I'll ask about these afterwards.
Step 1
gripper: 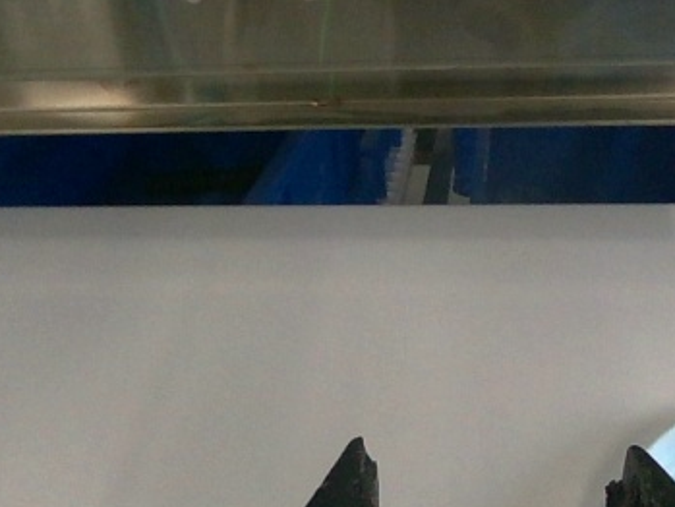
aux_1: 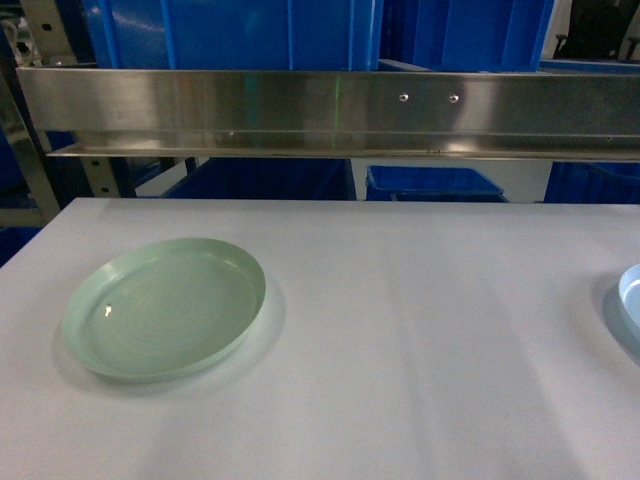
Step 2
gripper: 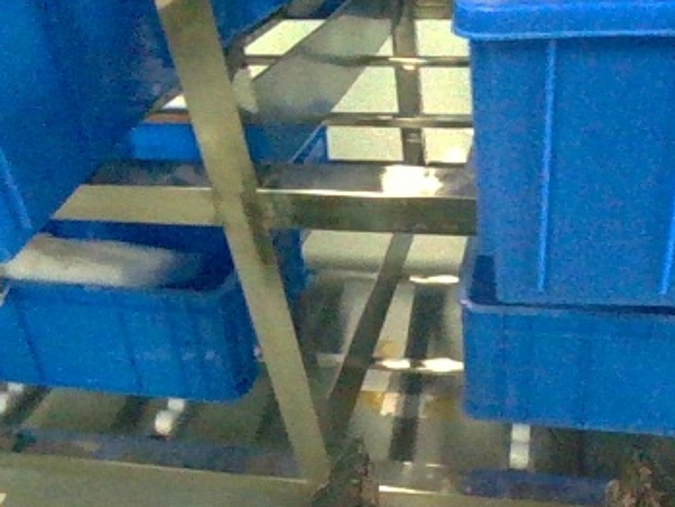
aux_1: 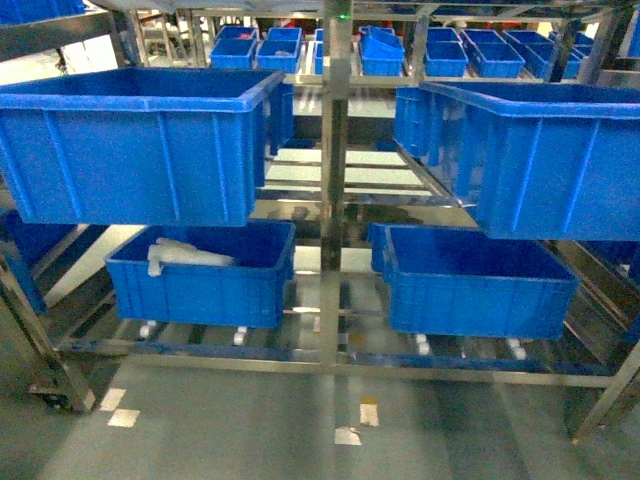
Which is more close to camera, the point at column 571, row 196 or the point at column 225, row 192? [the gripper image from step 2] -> the point at column 571, row 196
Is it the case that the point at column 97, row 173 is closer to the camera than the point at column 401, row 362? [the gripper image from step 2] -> yep
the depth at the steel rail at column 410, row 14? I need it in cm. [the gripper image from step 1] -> 36.9 cm
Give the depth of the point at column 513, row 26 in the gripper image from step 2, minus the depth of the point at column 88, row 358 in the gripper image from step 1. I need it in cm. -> -8.5 cm
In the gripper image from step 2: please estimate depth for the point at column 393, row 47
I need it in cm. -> 110.9 cm
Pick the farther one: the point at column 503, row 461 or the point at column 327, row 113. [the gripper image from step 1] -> the point at column 327, row 113
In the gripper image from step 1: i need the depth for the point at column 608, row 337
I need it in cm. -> 38.6 cm
